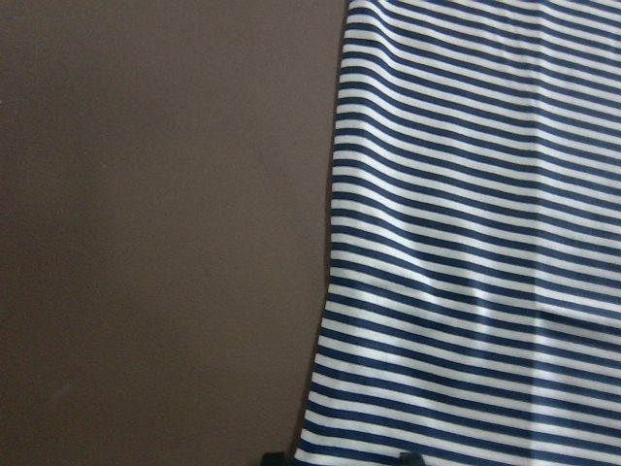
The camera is 174 millimeters above the tabletop.
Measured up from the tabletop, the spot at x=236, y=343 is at 0 millimeters.
